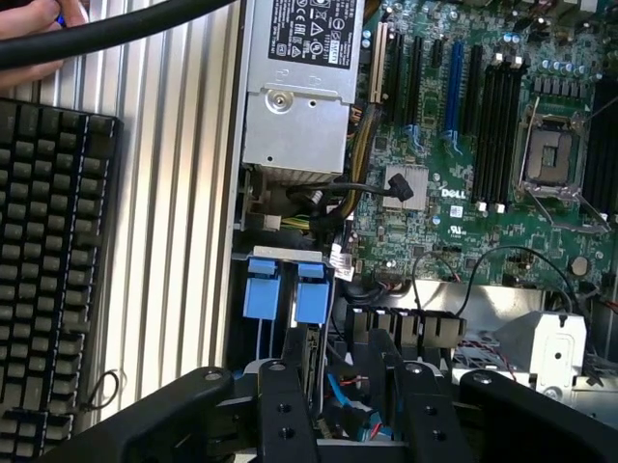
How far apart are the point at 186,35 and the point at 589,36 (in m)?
0.425

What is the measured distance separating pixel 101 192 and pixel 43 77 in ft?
0.436

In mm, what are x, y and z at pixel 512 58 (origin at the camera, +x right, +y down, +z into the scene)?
(206, -179, 379)

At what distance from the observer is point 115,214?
39.1cm

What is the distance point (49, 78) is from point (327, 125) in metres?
0.318

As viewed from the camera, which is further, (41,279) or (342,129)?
(41,279)

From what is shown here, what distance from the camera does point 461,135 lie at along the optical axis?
39.4 cm

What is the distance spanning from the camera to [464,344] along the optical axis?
0.393m

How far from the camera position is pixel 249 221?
26.6cm

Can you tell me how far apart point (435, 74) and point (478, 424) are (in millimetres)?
369

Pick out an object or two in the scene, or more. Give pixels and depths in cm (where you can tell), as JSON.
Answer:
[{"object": "thick black cable", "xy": [117, 29]}, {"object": "black keyboard", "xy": [53, 261], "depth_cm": 35.3}, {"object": "disk", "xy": [314, 292], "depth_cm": 25.2}]

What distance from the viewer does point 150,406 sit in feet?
0.290

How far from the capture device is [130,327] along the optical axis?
1.314 ft

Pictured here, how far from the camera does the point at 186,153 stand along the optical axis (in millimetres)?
392

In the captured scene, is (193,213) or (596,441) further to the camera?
(193,213)

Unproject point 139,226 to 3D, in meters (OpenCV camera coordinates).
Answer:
(-0.176, -0.010, 0.394)

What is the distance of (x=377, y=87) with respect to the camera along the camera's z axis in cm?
36.9

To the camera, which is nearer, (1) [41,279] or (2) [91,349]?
(1) [41,279]
